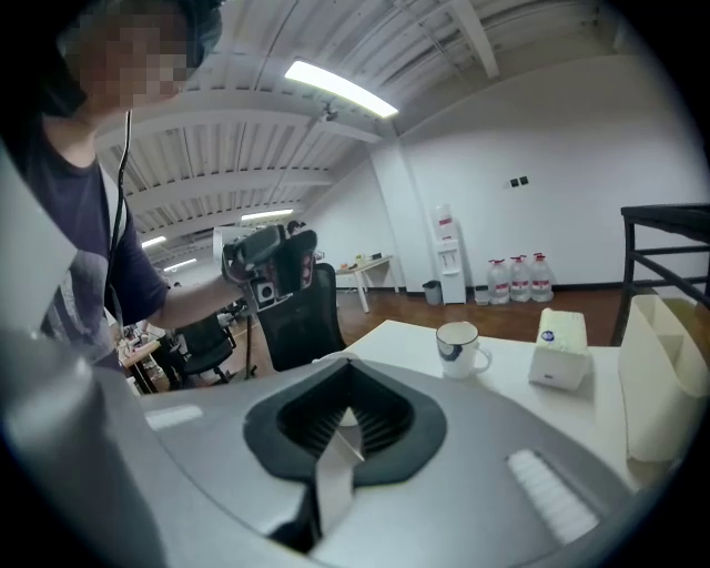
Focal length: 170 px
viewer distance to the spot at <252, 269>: 20.9 cm
